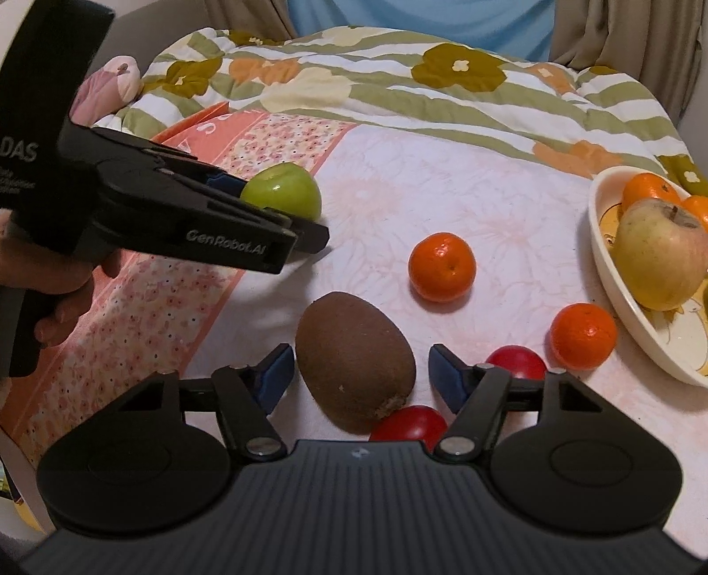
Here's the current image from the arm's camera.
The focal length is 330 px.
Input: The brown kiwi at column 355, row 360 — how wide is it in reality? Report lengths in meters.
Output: ~0.044 m
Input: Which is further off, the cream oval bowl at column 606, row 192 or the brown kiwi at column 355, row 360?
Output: the cream oval bowl
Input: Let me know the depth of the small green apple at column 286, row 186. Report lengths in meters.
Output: ~0.185 m
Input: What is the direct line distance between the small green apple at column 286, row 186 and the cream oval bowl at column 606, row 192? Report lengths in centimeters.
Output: ~23.4 cm
